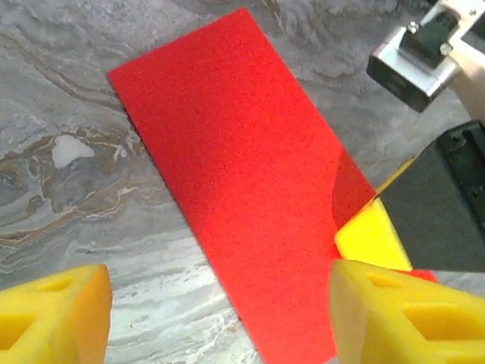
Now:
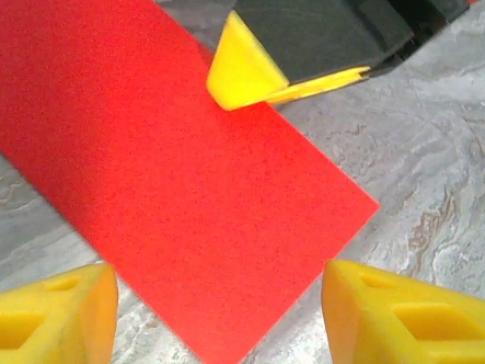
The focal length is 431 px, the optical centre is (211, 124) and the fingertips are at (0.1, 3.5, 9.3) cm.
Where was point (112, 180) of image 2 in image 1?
[228, 208]
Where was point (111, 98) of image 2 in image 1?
[243, 144]
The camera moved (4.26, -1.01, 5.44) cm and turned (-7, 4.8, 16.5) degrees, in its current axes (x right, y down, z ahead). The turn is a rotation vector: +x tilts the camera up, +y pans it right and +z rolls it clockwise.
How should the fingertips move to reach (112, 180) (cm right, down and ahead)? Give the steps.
Same point in image 1: (228, 208)
Lens distortion: small
Corrected for the turn = (228, 208) rotated by (7, -4.8, -16.5) degrees = (208, 152)
Disparity in x = 208 - 112 = 96 px
Pixels from centre = 208 - 211 = -3 px
Depth = (focal length · move right - pixels from centre · move ahead) / disparity = (431 · 4.26 - (-3) · 5.44) / 96 = (1836.06 - (-16.32)) / 96 = 1852.38 / 96 = 19.3 cm
Right of the camera = (x - centre x) · depth / focal length = (112 - 211) · 19.3 / 431 = -4.4 cm
Down from the camera = (y - centre y) · depth / focal length = (180 - 124) · 19.3 / 431 = 2.5 cm
From the fingertips = (right, down, depth) - fingertips = (-4.4, 2.5, 19.3) - (0.1, 3.5, 9.3) = (-4.5, -1.0, 10.0) cm
If I closed now, would that point be between the fingertips? no
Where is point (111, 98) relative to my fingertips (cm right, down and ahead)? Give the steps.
Same point in image 1: (243, 144)
Lens distortion: small
Corrected for the turn = (243, 144) rotated by (7, -4.8, -16.5) degrees = (204, 87)
Disparity in x = 204 - 111 = 93 px
Pixels from centre = 204 - 211 = -7 px
Depth = (focal length · move right - pixels from centre · move ahead) / disparity = (431 · 4.26 - (-7) · 5.44) / 93 = (1836.06 - (-38.08)) / 93 = 1874.14 / 93 = 20.2 cm
Right of the camera = (x - centre x) · depth / focal length = (111 - 211) · 20.2 / 431 = -4.7 cm
Down from the camera = (y - centre y) · depth / focal length = (98 - 124) · 20.2 / 431 = -1.2 cm
From the fingertips = (right, down, depth) - fingertips = (-4.7, -1.2, 20.2) - (0.1, 3.5, 9.3) = (-4.8, -4.7, 10.9) cm
If I closed now, would that point be between the fingertips? no
